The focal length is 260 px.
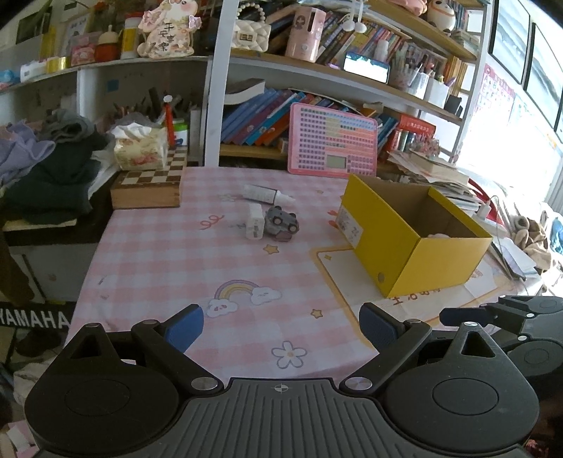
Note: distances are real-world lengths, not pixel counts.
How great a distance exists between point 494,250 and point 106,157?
1.056m

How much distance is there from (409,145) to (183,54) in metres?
0.854

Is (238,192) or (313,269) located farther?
(238,192)

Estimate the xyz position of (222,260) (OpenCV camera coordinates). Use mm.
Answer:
(-91, 25, 390)

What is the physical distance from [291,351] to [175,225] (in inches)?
11.79

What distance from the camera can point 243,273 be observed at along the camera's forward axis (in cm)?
37.6

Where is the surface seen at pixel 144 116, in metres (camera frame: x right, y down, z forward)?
(-0.385, -0.352, 0.595)

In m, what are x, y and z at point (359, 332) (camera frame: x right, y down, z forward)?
(0.101, 0.117, 0.324)

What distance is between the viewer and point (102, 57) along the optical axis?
1.449 feet

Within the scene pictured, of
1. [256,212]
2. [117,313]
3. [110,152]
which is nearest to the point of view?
[117,313]

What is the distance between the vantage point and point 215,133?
63.7cm

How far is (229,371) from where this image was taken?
0.252 meters

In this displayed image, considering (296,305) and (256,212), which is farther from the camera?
(256,212)

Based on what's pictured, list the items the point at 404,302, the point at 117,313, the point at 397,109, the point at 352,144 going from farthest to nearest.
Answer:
the point at 397,109 > the point at 352,144 > the point at 404,302 > the point at 117,313

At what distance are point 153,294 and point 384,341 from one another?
29.8 centimetres

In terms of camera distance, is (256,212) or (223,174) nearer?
(256,212)

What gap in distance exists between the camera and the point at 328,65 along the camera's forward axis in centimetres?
61.3

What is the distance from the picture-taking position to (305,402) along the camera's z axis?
0.054 metres

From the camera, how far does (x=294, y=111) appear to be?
693mm

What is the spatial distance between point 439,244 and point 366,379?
34.3 centimetres

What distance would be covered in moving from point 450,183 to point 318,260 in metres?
0.618

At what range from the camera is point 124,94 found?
27.58 inches

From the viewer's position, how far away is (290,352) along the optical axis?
28.4cm
